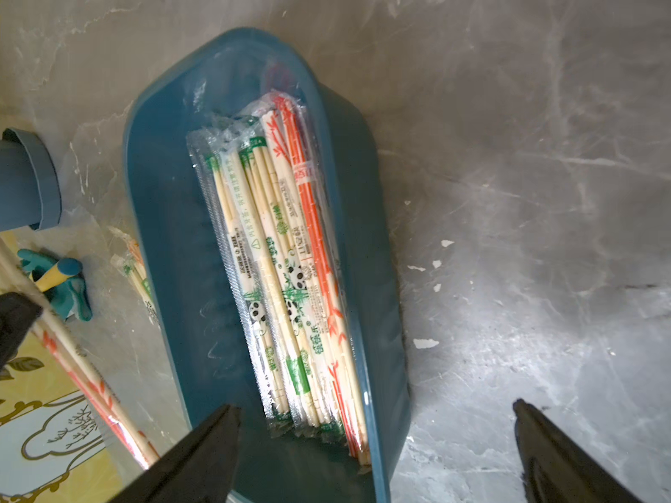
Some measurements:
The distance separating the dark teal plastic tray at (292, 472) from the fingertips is 14.2 cm.
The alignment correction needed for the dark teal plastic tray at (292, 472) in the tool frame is 5.1 cm left and 12.2 cm down.
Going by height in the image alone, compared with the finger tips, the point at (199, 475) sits lower.
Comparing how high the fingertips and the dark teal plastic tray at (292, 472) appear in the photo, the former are higher.
